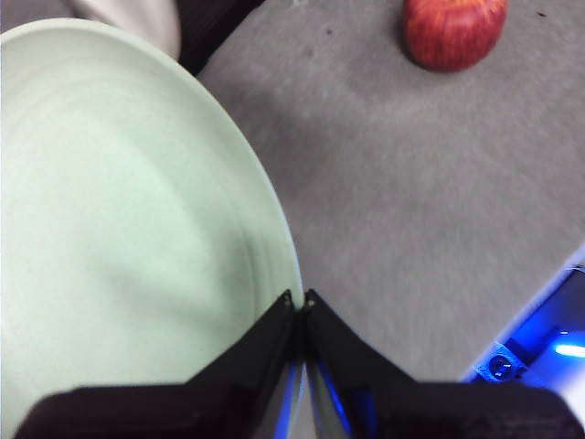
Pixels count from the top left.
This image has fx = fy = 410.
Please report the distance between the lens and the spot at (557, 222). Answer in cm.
29.5 centimetres
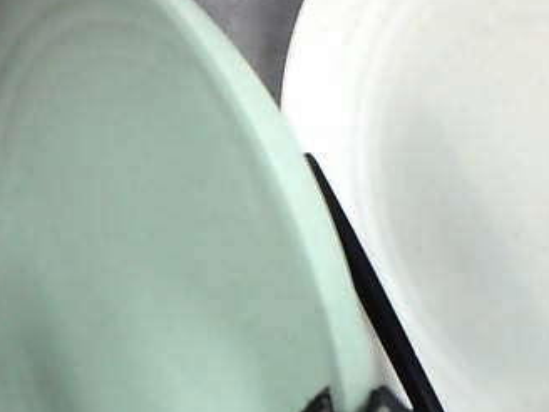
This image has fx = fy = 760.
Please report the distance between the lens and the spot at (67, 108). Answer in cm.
19.4 centimetres
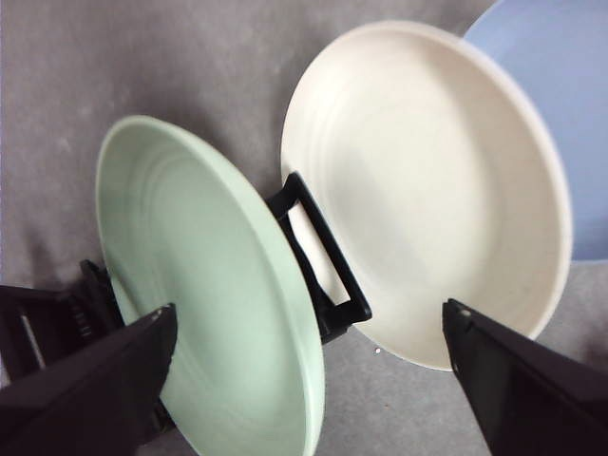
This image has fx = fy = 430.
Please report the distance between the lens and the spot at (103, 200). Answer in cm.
27.1 centimetres
